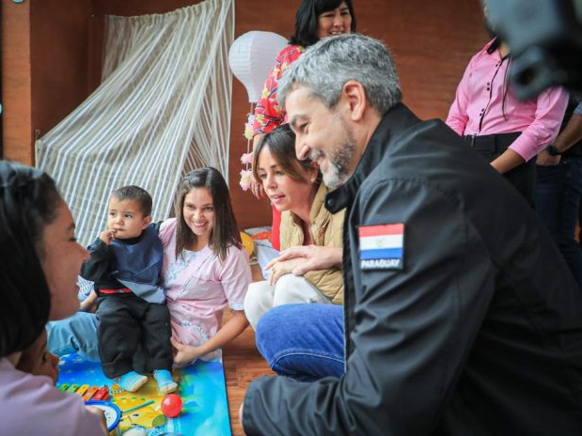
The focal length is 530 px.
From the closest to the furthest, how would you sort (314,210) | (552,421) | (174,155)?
(552,421) < (314,210) < (174,155)

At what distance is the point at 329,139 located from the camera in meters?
1.10

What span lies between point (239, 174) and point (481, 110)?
3138 mm

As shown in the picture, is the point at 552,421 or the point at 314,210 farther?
the point at 314,210

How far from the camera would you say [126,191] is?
2.22 meters

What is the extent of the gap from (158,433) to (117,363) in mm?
468

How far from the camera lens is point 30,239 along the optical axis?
32.0 inches

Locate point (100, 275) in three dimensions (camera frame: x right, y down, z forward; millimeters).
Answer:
(-754, 228, 2068)

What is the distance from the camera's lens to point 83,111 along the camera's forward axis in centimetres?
375

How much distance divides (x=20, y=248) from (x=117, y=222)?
55.7 inches

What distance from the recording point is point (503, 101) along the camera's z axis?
1984mm

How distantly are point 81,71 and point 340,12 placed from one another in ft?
10.5

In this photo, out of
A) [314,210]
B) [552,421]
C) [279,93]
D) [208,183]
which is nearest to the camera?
[552,421]

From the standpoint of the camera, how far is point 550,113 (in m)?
1.90

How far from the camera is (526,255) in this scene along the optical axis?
817 mm

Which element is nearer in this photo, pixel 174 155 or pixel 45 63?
pixel 174 155

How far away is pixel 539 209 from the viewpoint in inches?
86.5

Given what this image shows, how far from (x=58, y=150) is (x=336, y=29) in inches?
90.5

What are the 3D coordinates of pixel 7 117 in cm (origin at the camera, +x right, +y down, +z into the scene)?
(-206, -73, 379)

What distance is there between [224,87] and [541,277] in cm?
305

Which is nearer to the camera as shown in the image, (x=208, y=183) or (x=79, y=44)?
(x=208, y=183)

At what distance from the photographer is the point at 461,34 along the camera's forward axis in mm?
5058

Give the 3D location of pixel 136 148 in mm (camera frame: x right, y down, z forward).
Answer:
(-1048, -470, 3564)
